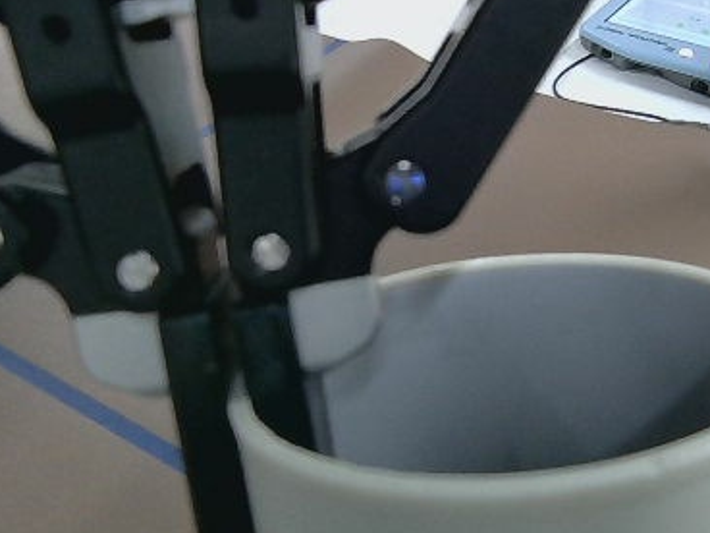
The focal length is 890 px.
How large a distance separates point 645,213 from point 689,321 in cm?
43.5

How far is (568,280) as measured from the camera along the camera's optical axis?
16.1 cm

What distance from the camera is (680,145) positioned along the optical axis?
612 mm

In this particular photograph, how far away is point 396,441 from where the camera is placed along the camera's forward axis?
6.47 inches

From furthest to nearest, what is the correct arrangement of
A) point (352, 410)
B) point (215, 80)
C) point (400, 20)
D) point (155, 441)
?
point (400, 20), point (155, 441), point (352, 410), point (215, 80)

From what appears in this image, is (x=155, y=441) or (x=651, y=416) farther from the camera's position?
(x=155, y=441)

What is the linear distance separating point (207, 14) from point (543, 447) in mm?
106

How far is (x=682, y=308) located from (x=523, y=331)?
1.16 inches

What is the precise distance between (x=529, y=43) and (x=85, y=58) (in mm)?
53

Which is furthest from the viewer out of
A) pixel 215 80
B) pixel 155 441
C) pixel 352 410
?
pixel 155 441

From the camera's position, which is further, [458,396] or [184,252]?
[458,396]

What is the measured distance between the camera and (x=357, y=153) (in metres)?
0.117

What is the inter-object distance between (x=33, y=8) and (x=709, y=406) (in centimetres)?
11.9

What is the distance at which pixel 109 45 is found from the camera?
0.349 feet

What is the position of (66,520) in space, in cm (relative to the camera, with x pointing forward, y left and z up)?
(43.2, 12.9, -11.4)

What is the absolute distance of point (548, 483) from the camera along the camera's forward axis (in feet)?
0.327

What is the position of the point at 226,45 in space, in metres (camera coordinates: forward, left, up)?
(0.105, 0.015, 0.026)

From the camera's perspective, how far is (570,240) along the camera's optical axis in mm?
548

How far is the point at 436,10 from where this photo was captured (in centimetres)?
105.2

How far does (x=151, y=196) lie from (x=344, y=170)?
2.4 cm

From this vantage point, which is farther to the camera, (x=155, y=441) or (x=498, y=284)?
(x=155, y=441)

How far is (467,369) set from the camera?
16.7 cm

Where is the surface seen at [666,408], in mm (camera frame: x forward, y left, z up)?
(157, -56, -25)
